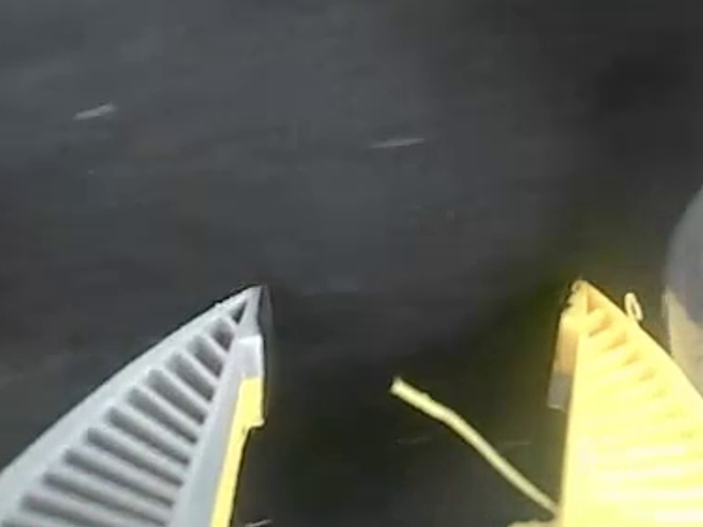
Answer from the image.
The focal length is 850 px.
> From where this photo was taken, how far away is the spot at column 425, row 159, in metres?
0.13 metres.
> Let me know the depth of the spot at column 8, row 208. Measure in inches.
5 inches.
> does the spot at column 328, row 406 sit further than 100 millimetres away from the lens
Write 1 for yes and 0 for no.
1
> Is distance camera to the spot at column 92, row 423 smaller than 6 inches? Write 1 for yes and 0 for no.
1
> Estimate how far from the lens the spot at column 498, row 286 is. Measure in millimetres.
140 millimetres.
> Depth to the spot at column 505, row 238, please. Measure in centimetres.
14 centimetres.
